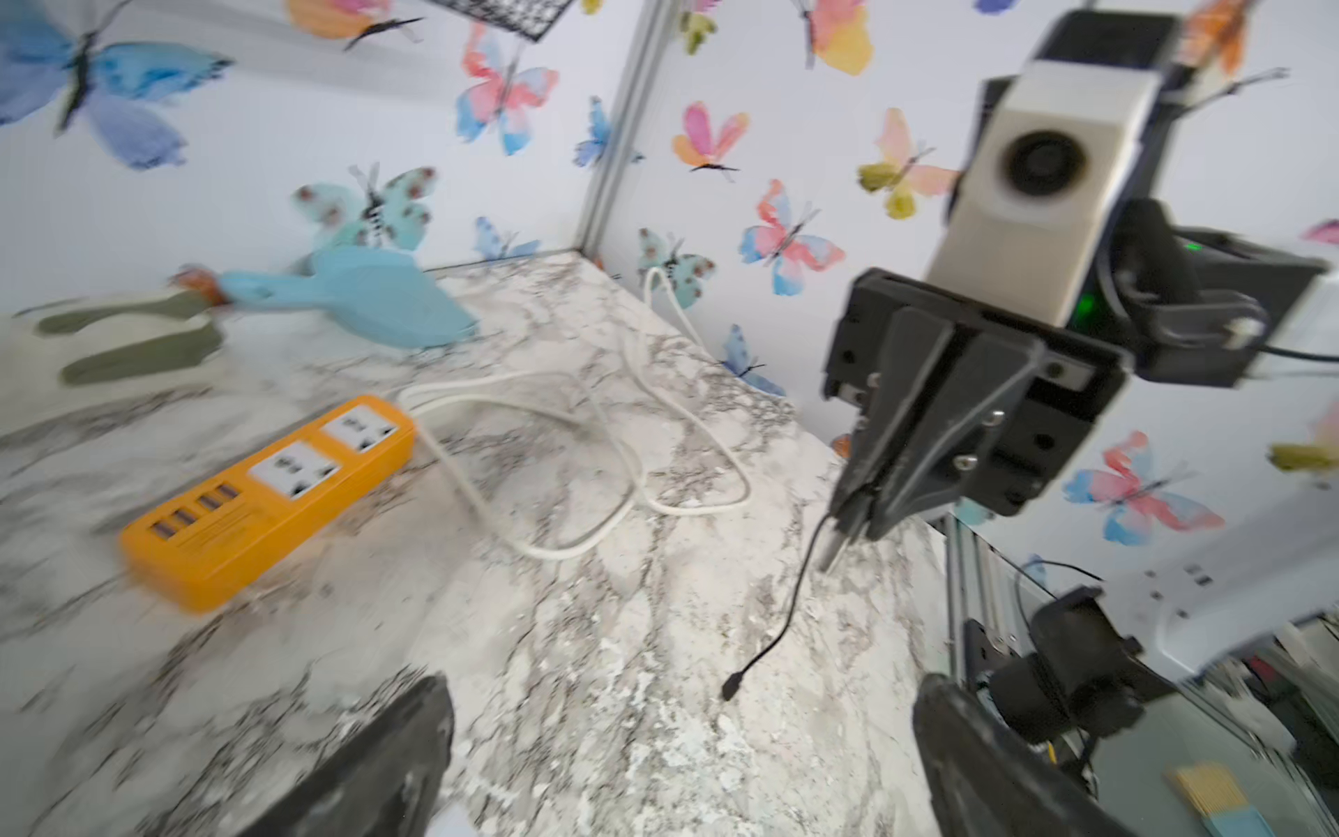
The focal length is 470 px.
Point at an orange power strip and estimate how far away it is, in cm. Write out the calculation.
Position in the image: (216, 536)
Opposite edges: (249, 457), (300, 542)
Apparent size = √((300 − 249)² + (542 − 457)²) = 99 px
True size ≈ 5.9 cm
Depth = focal length × true size ÷ apparent size = 470 × 5.9 ÷ 99 = 28.0 cm
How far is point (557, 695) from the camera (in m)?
0.31
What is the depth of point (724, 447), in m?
0.57
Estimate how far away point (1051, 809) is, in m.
0.06
